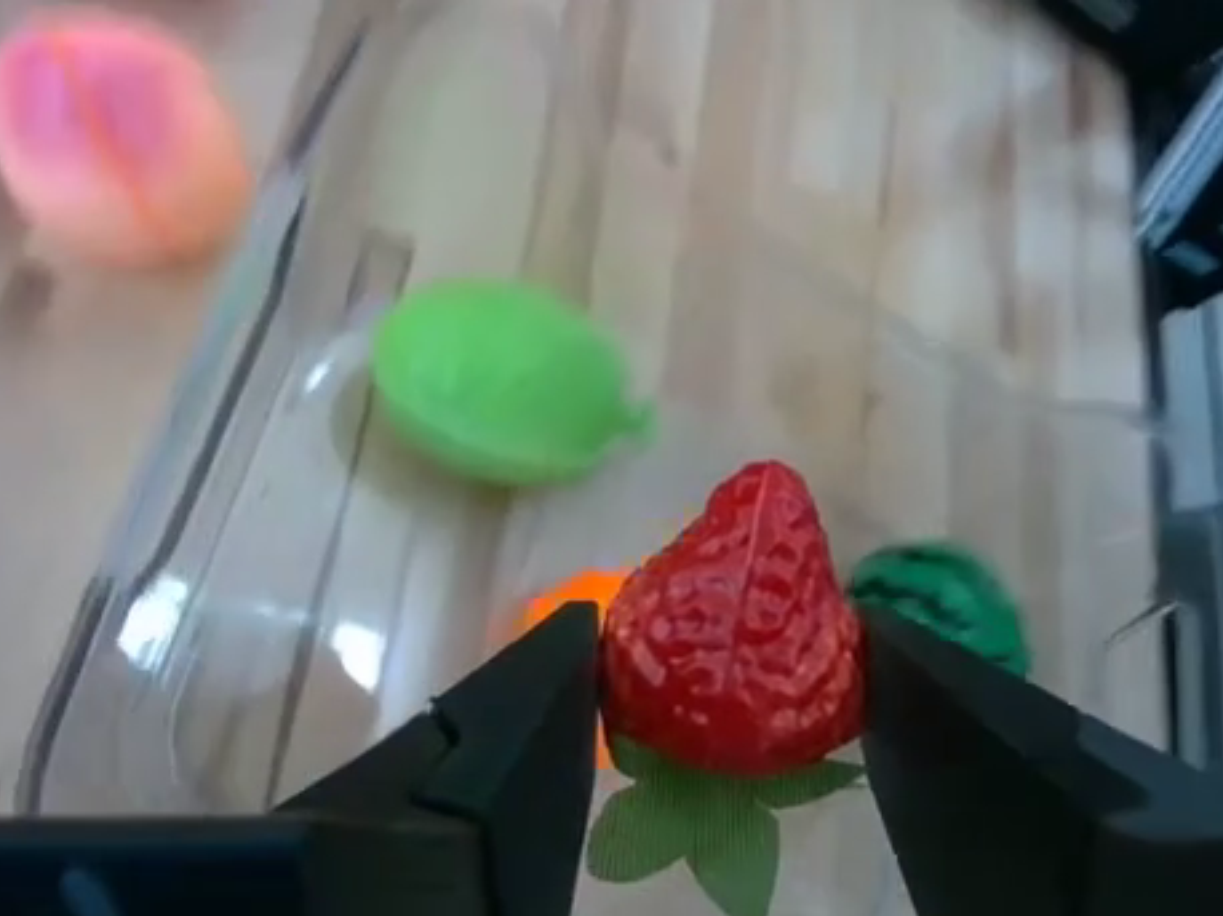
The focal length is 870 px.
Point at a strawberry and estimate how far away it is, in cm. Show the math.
Location: (732, 658)
Edges: (681, 535), (768, 773)
Size in the image = √((768 − 681)² + (773 − 535)²) = 253 px
True size ≈ 2.7 cm
Depth = focal length × true size ÷ size in the image = 870 × 2.7 ÷ 253 = 9.3 cm
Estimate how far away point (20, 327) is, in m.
0.201
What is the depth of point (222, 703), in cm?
20.5
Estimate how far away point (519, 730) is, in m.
0.071
